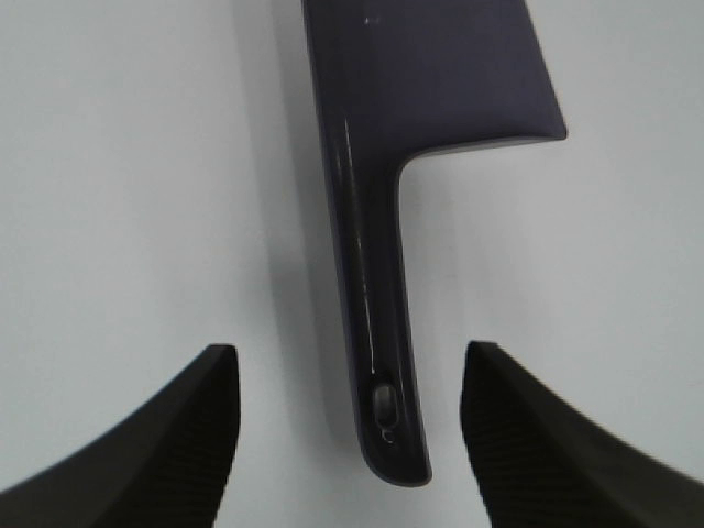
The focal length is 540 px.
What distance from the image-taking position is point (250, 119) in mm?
257

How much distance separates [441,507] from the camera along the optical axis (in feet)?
0.86

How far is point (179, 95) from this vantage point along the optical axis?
254mm

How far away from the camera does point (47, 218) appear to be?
24.8 cm

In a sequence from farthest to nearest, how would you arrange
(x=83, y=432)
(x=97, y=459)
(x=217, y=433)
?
(x=83, y=432)
(x=217, y=433)
(x=97, y=459)

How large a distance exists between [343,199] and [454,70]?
0.08 meters

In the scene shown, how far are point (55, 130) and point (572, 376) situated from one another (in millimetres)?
271

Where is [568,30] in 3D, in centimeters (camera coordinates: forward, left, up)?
(27.0, -10.8, 10.4)

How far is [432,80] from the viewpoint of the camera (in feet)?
0.86

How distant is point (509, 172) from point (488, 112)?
0.03 meters

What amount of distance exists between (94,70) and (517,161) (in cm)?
20.4

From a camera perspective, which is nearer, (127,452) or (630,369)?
(127,452)

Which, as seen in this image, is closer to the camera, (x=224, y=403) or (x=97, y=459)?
(x=97, y=459)

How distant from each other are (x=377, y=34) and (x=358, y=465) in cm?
20.5

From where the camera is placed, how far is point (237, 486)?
10.04 inches

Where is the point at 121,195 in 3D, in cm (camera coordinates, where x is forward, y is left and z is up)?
(25.1, 10.5, 2.1)

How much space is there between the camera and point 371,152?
25.8 cm

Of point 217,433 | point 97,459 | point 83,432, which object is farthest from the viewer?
point 83,432

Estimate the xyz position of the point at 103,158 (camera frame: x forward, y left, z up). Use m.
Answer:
(0.251, 0.113, 0.037)

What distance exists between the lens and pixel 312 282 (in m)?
0.26

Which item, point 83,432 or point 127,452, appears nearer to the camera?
point 127,452

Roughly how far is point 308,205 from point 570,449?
0.636 feet

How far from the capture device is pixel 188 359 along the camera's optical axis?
0.25 m
